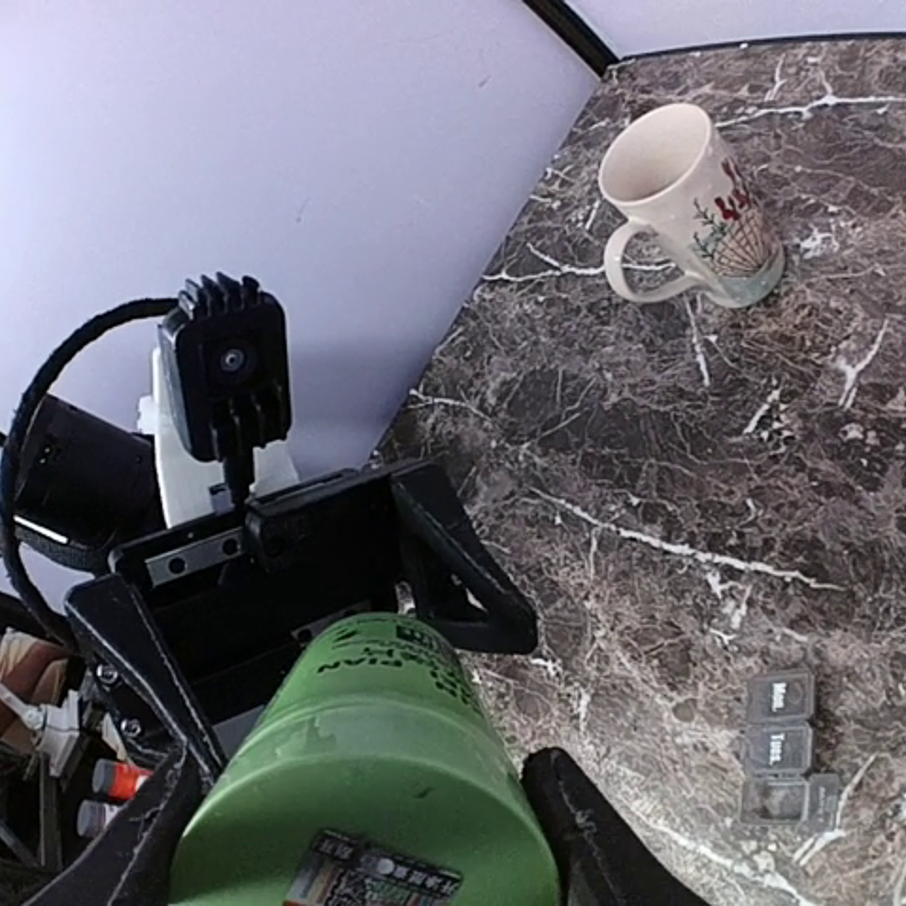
- Should I tell a person facing the camera to turn to their left from the cream mug to find the green canister?
= no
- If the arm picks up the green canister and sets it down on the cream mug, is its sideways motion in the image leftward?
= no
- Considering only the cream mug and the green canister, is the green canister in the foreground or the background?
= the foreground
- Would the green canister need a longer hook than the cream mug to pull it in to the camera?
= no
